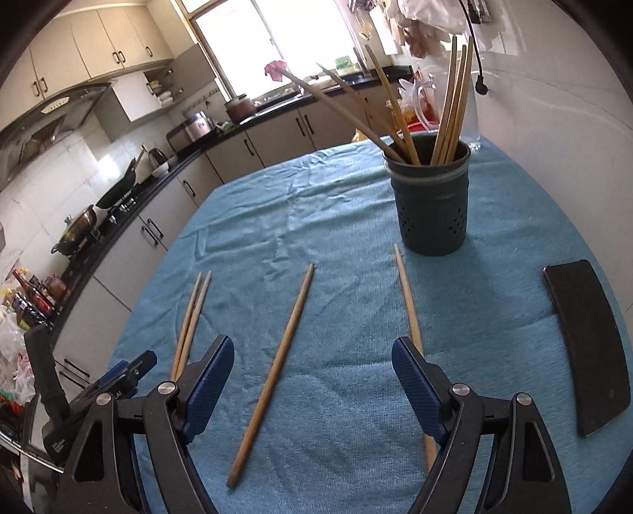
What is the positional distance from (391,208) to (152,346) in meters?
0.375

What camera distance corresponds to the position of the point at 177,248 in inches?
17.80

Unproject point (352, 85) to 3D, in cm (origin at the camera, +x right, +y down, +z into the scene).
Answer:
(22.4, -103.3, 103.2)

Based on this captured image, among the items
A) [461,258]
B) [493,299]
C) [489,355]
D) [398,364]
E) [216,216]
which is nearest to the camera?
[398,364]

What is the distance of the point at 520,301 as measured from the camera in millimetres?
151

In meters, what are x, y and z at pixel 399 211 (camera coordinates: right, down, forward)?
(0.084, -0.059, 0.217)

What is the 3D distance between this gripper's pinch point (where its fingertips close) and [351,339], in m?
0.076

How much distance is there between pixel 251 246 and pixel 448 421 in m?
0.326

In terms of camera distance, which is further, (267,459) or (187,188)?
(187,188)

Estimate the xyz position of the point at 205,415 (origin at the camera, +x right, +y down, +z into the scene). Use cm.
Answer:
(-4.1, 5.4, 7.5)

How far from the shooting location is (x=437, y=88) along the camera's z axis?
0.281m

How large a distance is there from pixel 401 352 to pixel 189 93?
2361mm

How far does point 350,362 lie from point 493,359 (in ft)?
0.377

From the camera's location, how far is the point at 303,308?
237mm

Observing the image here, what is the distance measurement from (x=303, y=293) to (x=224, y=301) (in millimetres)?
107

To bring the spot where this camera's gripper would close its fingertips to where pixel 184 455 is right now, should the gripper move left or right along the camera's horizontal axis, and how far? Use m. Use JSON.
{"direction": "left", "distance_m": 0.036}

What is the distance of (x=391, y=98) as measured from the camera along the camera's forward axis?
17.8 cm

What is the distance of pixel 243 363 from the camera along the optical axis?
21.5 cm

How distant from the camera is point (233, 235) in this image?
38.7 centimetres

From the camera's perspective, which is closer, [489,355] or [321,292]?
[489,355]

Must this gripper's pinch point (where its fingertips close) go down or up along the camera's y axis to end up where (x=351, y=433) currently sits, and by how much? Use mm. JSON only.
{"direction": "down", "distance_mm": 76}

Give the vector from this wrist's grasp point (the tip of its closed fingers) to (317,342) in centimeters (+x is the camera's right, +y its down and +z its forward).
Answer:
(0.3, 2.4, 7.6)

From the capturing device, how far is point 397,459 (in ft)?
0.387

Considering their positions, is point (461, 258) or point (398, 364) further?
point (461, 258)

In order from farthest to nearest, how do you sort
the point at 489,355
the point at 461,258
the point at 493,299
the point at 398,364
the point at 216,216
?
the point at 216,216 > the point at 461,258 > the point at 493,299 > the point at 489,355 > the point at 398,364

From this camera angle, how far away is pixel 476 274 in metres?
0.187

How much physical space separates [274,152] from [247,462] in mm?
1569
